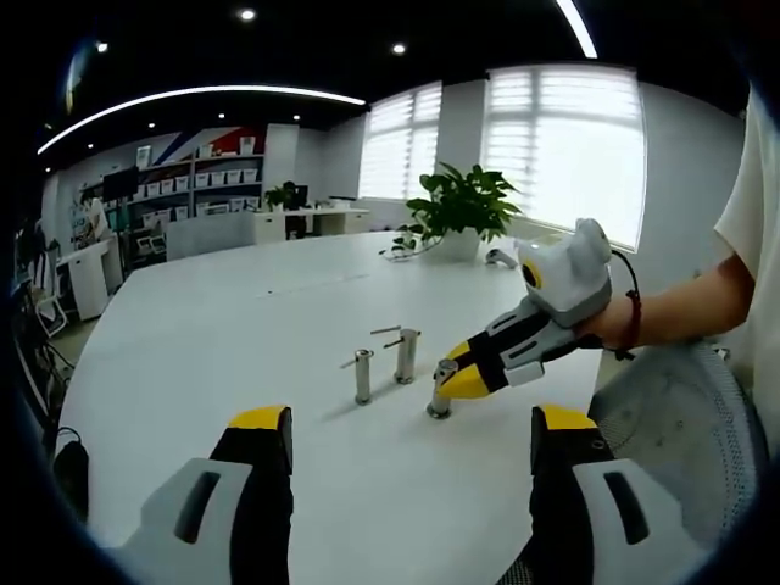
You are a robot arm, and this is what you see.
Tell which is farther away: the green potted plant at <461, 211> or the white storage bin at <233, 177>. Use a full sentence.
Of the green potted plant at <461, 211> and the white storage bin at <233, 177>, the one sitting further away is the white storage bin.
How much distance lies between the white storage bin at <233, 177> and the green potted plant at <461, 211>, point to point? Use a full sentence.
Taking depth into account, the white storage bin at <233, 177> and the green potted plant at <461, 211> are 5.014 m apart.
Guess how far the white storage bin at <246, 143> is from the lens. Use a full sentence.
The camera sees the white storage bin at <246, 143> at a depth of 3.656 m.
